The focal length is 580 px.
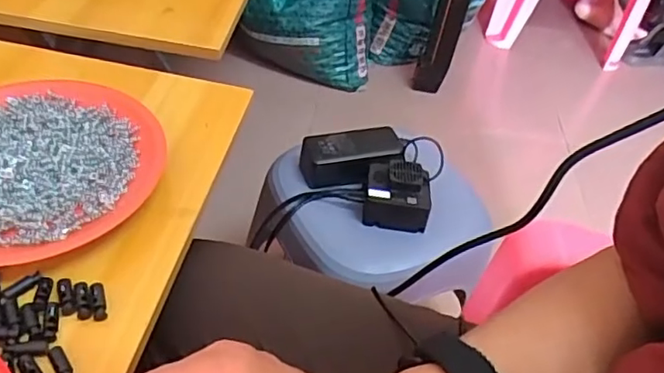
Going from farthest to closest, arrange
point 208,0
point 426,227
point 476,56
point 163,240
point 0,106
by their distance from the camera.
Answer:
point 476,56 > point 208,0 > point 426,227 > point 0,106 > point 163,240

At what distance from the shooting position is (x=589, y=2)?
70.96 inches

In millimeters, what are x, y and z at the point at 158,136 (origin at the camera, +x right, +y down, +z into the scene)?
(-145, -42, 470)

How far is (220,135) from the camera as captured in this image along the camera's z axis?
50.6cm

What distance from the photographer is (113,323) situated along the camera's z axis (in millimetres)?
362

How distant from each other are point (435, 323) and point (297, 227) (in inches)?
10.44

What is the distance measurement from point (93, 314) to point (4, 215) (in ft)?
0.346

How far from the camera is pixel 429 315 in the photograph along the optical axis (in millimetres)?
503

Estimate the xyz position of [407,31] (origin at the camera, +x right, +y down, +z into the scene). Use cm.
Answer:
(19.8, -41.0, 150.6)

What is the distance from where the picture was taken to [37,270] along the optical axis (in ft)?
1.205

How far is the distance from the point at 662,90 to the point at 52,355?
1832mm

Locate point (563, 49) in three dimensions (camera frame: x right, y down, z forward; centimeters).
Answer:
(68.1, -40.7, 172.4)

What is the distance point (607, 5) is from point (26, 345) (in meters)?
1.907

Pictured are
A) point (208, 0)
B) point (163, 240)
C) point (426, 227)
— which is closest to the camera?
point (163, 240)

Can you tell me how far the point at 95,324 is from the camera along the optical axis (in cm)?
35.8

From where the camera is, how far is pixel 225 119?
0.524 metres

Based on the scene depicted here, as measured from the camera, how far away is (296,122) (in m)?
1.456

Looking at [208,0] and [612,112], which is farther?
[612,112]

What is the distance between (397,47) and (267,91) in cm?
38.2

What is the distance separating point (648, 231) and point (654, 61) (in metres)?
1.677

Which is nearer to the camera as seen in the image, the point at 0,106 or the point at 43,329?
the point at 43,329

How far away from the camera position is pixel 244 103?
0.551m
